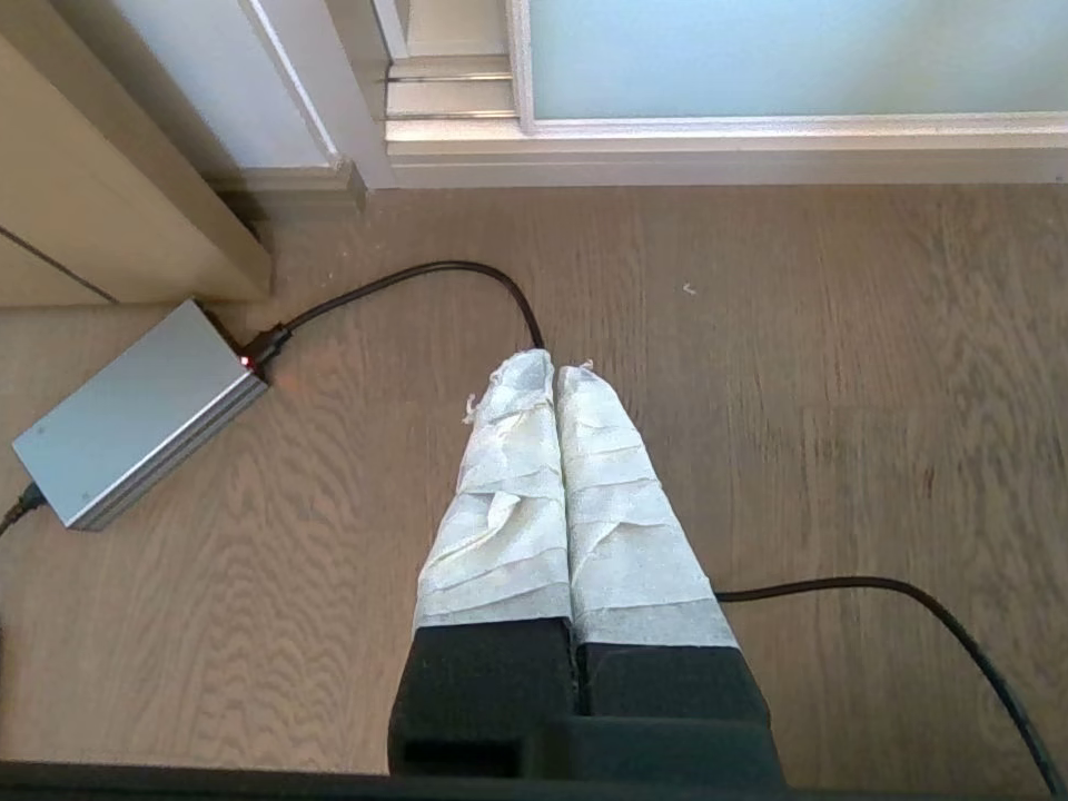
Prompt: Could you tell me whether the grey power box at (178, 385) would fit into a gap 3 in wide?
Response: Nope

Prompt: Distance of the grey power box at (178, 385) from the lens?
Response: 67.6 cm

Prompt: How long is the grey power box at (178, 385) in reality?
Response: 21.7 cm

